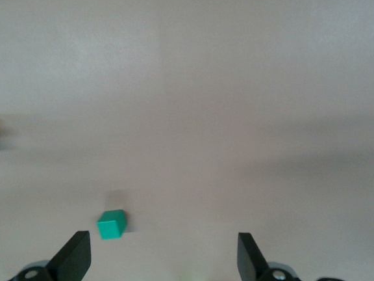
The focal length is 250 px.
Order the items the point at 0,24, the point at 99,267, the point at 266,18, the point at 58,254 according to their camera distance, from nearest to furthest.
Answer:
the point at 58,254, the point at 266,18, the point at 0,24, the point at 99,267

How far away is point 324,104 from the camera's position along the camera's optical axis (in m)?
0.517

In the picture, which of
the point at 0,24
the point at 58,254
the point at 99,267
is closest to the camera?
the point at 58,254

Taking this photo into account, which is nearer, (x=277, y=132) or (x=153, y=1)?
(x=153, y=1)

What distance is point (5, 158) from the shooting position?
1.956ft

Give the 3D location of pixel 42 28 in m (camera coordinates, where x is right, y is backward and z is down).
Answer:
(-0.299, -0.517, -0.232)

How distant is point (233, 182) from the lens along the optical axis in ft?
1.879

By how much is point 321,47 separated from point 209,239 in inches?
19.09

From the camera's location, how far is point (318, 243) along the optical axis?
0.596 meters

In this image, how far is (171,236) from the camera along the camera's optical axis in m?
0.619

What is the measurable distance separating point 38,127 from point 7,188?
0.625 feet

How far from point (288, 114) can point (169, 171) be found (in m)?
0.284

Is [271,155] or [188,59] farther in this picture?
[271,155]

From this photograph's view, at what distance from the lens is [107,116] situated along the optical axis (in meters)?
0.555

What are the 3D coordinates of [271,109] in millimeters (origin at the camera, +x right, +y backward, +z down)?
(175, -527, -64)

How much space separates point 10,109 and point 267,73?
1.878 ft

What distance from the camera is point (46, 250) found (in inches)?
25.78

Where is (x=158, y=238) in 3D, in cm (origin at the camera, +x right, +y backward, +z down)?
(-7.1, -62.2, 24.4)

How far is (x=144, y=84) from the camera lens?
532 mm

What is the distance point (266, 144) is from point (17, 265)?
0.738 meters

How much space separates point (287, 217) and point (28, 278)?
1.915 feet

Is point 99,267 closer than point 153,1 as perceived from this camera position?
No

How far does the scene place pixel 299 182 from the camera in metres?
0.562
